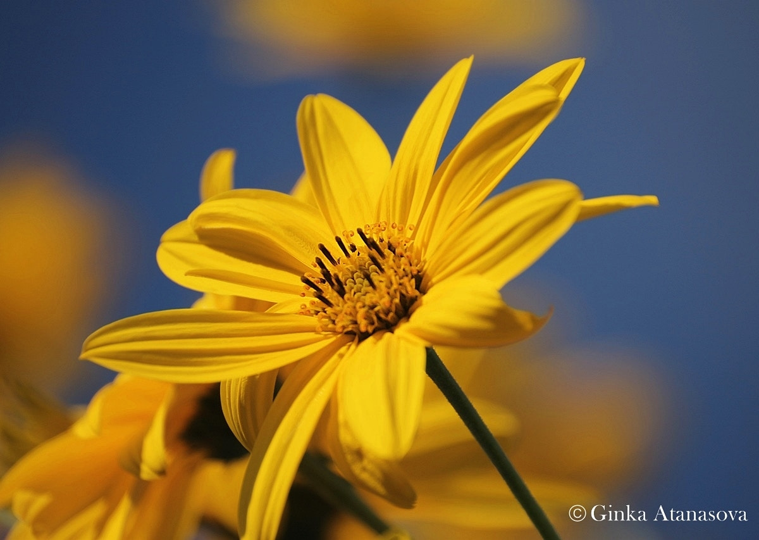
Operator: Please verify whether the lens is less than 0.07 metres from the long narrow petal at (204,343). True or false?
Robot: False.
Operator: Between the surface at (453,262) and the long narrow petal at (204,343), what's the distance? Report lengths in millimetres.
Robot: 36 millimetres.
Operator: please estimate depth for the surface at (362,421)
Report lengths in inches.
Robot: 5.8 inches.
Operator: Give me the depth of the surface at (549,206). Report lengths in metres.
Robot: 0.150 metres.
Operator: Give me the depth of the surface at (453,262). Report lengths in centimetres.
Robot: 16.3 centimetres.
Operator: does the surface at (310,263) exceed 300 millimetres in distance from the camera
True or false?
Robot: False.
